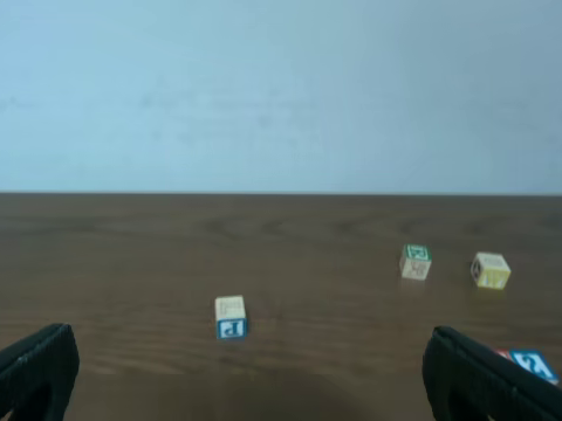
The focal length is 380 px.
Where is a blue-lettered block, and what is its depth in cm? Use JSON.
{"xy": [230, 304], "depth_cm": 39.7}
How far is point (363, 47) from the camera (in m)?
0.568
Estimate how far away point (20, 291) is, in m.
0.455
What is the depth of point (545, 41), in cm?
56.3
